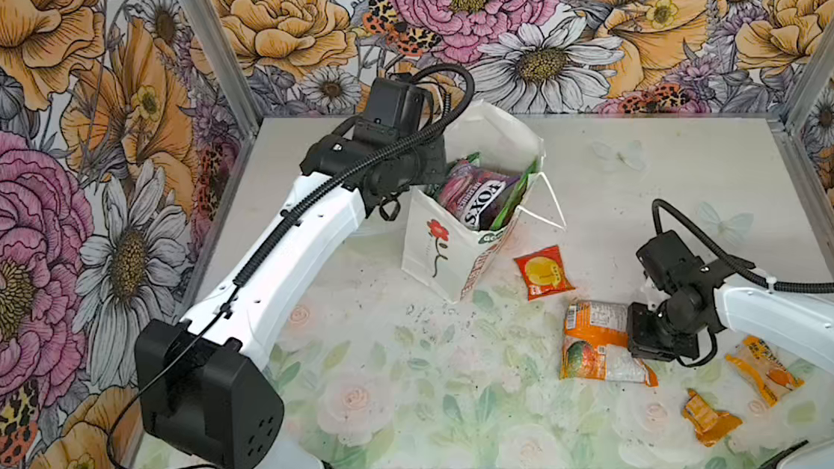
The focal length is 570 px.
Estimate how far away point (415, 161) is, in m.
0.685
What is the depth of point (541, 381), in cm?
87.5
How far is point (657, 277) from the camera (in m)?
0.759
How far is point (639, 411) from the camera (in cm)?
85.3
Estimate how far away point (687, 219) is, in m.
0.691
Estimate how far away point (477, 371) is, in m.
0.886
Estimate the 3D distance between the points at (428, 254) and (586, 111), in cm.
57.1
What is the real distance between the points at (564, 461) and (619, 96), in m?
0.739
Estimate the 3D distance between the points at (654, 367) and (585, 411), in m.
0.133
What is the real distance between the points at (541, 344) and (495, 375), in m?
0.088
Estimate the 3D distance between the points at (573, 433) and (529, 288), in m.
0.233
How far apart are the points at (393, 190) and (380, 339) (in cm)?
41.4
